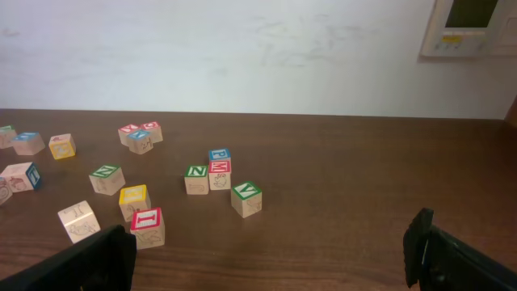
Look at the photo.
Operator: If the ladybug-marked cube at (246, 193) were exchanged with the blue-lettered cube at (20, 174), would the ladybug-marked cube at (246, 193) have to travel rightward in the camera's view?
Robot: no
Operator: Is the blue-lettered cube at (20, 174)'s pixel column index in the image higher than the ladybug-marked cube at (246, 193)'s?
Robot: no
